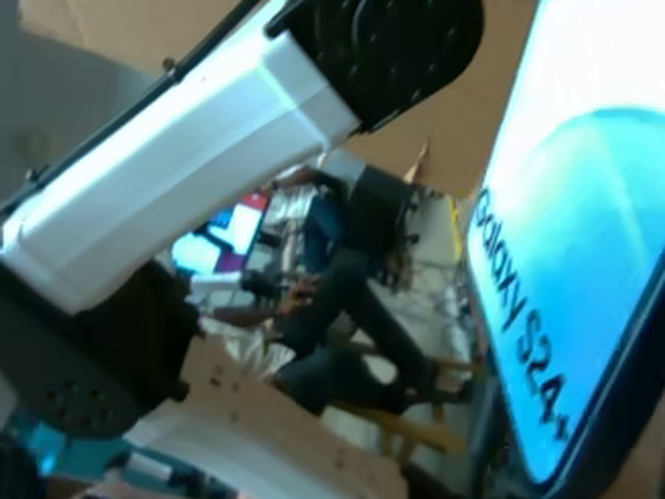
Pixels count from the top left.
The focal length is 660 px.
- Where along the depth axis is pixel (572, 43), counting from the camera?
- Around 4.1 inches
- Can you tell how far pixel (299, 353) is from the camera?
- Around 84.9 inches
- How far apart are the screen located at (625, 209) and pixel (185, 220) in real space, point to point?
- Around 9.5 inches
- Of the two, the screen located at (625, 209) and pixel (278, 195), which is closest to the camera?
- The screen located at (625, 209)
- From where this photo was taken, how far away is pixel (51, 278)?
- Around 12.5 inches
